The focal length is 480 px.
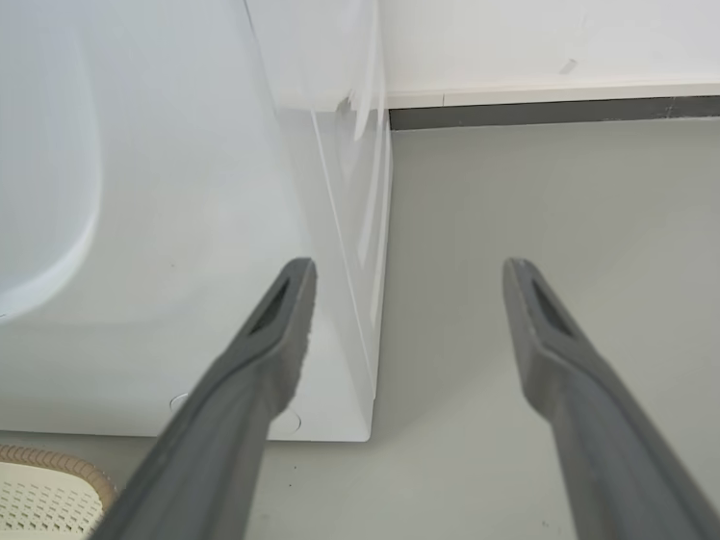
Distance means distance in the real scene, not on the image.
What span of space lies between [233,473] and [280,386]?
0.066 feet

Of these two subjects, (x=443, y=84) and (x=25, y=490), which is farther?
(x=443, y=84)

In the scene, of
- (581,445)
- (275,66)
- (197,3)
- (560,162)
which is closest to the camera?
(581,445)

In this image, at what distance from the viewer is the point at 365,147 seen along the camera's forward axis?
465 mm

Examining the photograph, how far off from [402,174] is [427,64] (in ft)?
0.636

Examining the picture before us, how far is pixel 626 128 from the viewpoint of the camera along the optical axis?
786 mm

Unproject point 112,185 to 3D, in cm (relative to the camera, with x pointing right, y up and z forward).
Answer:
(-11.9, 4.1, 23.6)

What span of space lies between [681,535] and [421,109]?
2.802 feet

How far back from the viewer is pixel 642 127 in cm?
77.9

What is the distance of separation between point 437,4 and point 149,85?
2.116 feet

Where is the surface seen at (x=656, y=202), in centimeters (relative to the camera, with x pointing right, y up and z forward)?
(44.0, 10.0, 66.2)

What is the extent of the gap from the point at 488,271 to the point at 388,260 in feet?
0.456

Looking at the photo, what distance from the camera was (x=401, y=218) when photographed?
0.719 metres

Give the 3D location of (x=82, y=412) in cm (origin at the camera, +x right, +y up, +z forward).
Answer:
(-25.7, -13.2, 46.3)

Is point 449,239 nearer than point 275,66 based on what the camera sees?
No

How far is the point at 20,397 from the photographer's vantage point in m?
0.447

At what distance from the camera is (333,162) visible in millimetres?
315

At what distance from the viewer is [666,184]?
0.683 m

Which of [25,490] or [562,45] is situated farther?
[562,45]

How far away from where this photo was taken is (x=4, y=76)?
0.220m

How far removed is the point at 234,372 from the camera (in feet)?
0.268

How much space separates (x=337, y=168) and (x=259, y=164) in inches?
4.59

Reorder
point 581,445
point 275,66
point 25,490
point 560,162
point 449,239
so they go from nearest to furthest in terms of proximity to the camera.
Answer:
point 581,445
point 275,66
point 25,490
point 449,239
point 560,162
